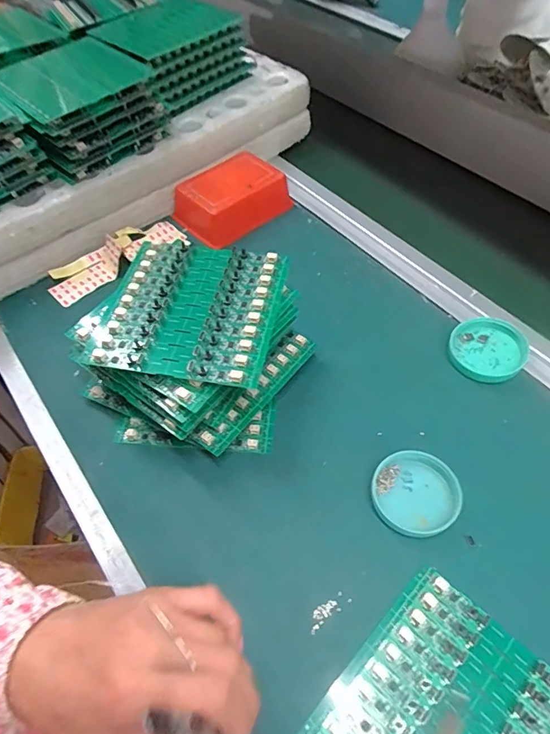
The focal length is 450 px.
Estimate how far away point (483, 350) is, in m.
0.410
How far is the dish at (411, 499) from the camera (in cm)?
35.0
